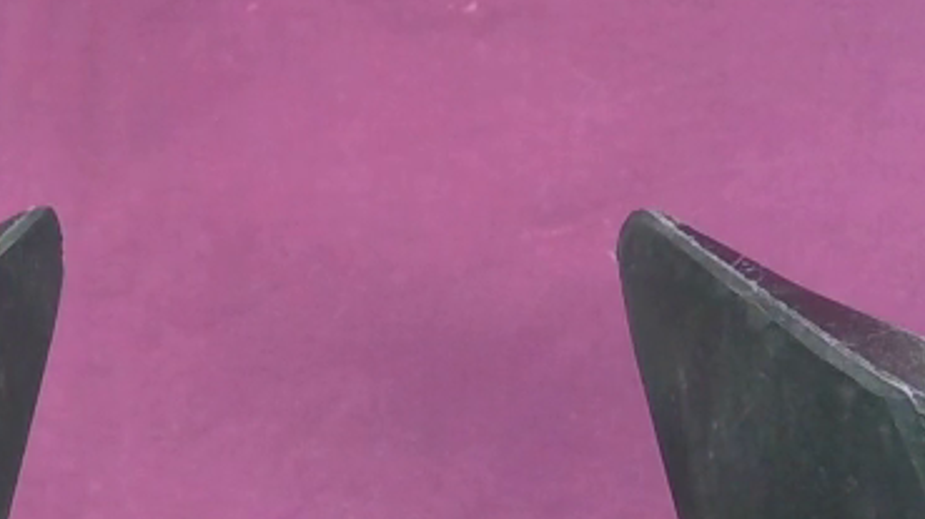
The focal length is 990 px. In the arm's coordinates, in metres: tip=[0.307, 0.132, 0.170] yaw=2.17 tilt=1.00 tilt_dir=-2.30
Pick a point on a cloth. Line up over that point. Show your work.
Cloth: at (342, 23)
Where the gripper would land: (525, 214)
Error right in the picture ≈ -0.057 m
Error up in the picture ≈ 0.060 m
Picture right, in the arm's axes = (cos(yaw), sin(yaw)) = (cos(2.17), sin(2.17)) = (-0.564, 0.826)
Picture up, in the arm's axes = (-sin(yaw), cos(yaw)) = (-0.826, -0.564)
Move = error right · picture right + error up · picture up = -0.057 · (-0.564, 0.826) + 0.060 · (-0.826, -0.564) = (-0.017, -0.081) m
Goal = tip + move = (0.307, 0.132) + (-0.017, -0.081) = (0.290, 0.051) m
Distance to move = √((-0.017)² + (-0.081)²) = 0.083 m
Lined up already (within 0.02 m)? 0.083 ≥ 0.02, so no
